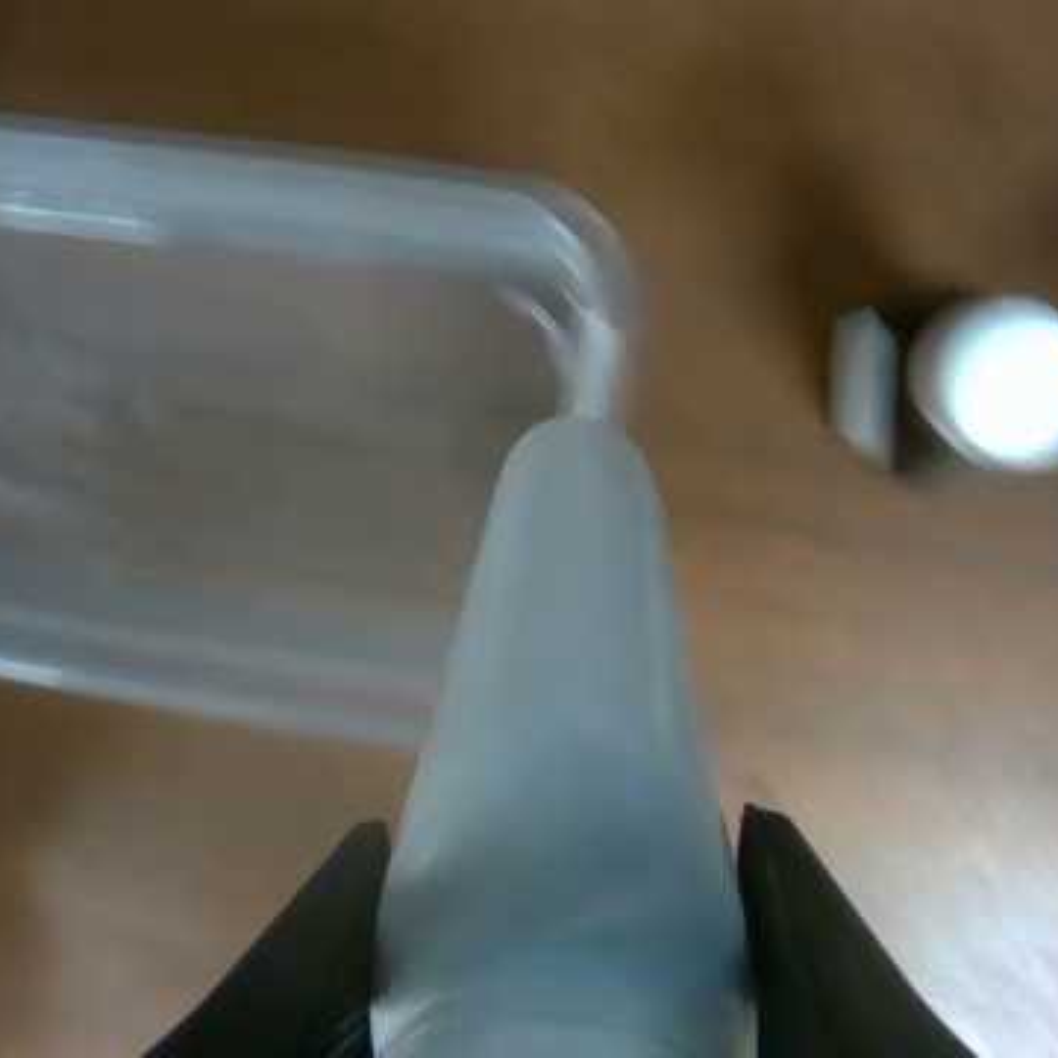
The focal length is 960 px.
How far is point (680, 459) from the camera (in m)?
0.311
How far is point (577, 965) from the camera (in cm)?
6.5
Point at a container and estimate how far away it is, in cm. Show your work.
Pixel: (72, 395)
Endpoints: (52, 683), (119, 132)
Size in the image = √((119 - 52)² + (683 - 132)²) = 555 px
Physical size ≈ 19.7 cm
Distance = focal length × physical size / size in the image = 960 × 19.7 / 555 = 34.1 cm
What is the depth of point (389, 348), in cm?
31.8
